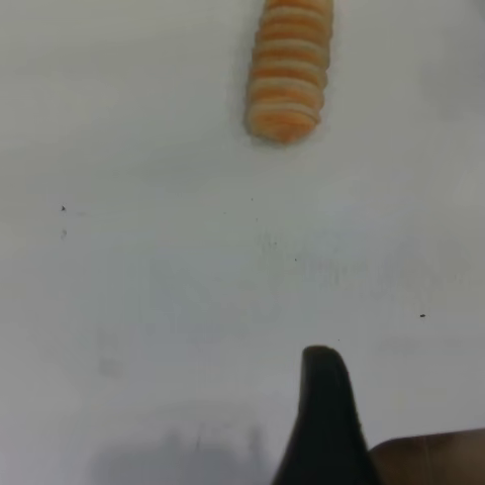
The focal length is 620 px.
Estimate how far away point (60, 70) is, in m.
0.544
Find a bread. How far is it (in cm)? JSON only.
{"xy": [291, 55], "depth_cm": 50.2}
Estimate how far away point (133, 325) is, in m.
0.484
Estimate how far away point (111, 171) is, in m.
0.519
